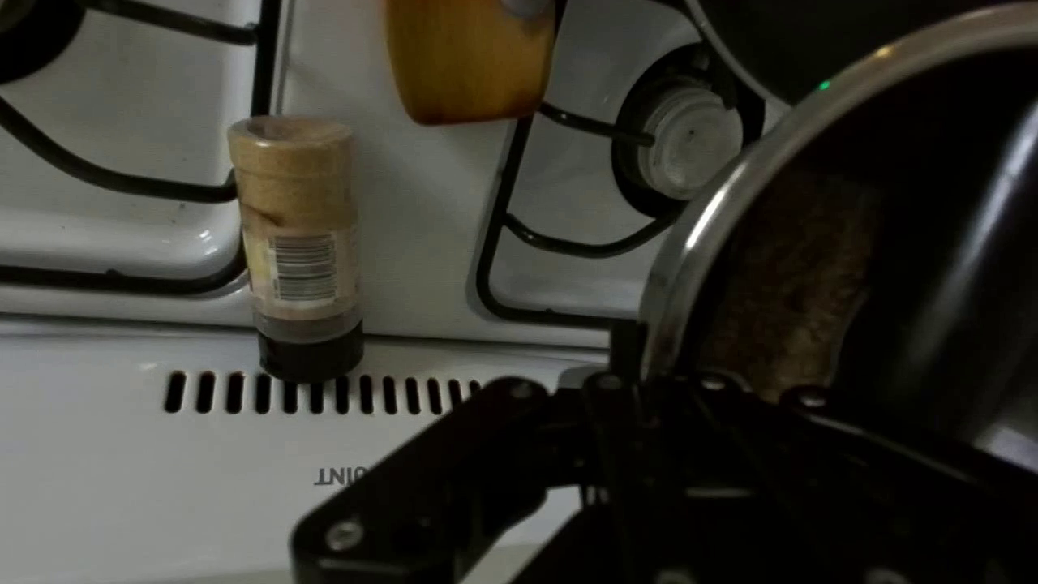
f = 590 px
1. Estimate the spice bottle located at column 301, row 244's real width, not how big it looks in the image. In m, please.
0.039 m.
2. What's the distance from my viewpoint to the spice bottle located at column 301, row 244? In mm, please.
219 mm.
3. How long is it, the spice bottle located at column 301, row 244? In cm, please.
10.6 cm.
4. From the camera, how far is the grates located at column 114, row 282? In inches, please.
9.8 in.
